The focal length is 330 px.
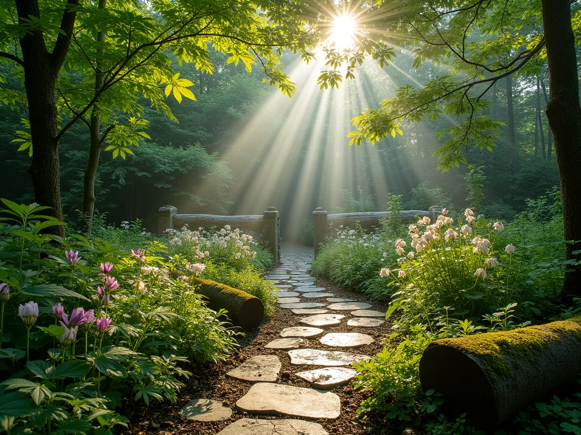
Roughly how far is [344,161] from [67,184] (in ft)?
56.5

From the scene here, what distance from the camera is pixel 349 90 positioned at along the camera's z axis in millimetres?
25766

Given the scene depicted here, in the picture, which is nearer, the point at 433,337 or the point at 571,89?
the point at 433,337

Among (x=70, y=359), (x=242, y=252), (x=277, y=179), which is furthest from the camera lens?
(x=277, y=179)

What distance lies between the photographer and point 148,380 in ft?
5.95

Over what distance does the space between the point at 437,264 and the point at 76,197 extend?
13179mm

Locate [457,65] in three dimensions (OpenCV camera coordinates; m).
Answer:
(2.13, -1.94, 4.18)

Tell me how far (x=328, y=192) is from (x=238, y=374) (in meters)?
21.0

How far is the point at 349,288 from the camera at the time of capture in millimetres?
5594

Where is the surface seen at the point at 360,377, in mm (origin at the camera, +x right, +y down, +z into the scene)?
(427, 984, 2012)

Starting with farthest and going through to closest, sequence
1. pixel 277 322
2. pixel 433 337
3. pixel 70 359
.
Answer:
pixel 277 322 → pixel 433 337 → pixel 70 359

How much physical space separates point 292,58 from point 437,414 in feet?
91.7

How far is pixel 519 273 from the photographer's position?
273 centimetres

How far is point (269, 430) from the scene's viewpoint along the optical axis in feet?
5.46

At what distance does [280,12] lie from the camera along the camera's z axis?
331cm

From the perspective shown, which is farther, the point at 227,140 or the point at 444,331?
the point at 227,140

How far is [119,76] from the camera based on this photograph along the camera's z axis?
3.38 m

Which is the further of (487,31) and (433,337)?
(487,31)

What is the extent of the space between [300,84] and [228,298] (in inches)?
1008

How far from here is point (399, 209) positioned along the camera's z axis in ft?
27.7

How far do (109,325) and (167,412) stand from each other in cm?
83

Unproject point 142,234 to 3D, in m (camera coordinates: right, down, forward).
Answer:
(-3.34, 0.39, 7.38)

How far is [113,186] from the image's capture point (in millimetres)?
14227
